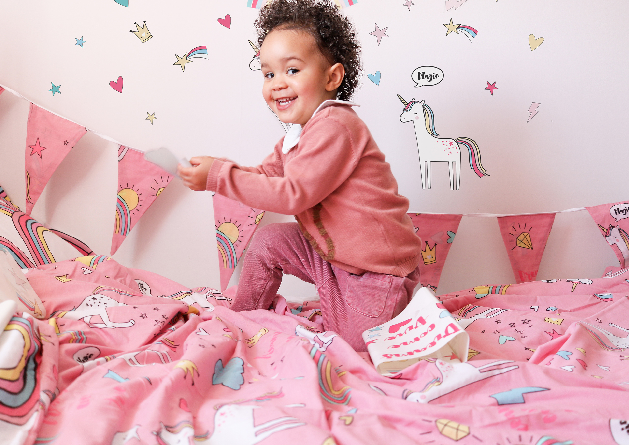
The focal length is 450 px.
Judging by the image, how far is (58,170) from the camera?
1.66 meters

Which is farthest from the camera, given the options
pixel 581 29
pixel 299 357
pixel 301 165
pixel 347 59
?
pixel 581 29

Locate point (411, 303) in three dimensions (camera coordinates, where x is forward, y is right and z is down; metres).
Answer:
(0.98, 0.21, 0.18)

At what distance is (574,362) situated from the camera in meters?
0.82

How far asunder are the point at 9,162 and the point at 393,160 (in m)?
1.42

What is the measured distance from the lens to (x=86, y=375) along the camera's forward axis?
688 millimetres

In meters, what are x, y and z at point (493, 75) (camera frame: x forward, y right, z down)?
(1.50, 0.59, -0.49)

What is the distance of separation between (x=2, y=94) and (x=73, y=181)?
1.34ft

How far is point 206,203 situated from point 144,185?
223mm

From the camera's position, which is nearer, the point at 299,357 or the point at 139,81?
the point at 299,357

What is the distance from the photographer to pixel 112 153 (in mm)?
1642

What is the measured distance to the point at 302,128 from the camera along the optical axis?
1096mm

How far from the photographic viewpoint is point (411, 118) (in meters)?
1.53

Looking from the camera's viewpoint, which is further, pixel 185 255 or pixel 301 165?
pixel 185 255

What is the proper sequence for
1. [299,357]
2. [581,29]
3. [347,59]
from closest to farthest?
[299,357] < [347,59] < [581,29]

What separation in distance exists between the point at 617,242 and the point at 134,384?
56.4 inches

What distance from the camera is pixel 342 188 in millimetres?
1043

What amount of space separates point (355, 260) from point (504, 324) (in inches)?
15.5

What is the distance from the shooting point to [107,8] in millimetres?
1567

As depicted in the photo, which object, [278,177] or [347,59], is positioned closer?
[278,177]

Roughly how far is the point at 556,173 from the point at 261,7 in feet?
3.78

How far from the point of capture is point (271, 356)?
87 cm

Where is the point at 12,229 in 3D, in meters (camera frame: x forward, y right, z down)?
(1.31, -0.87, 0.02)
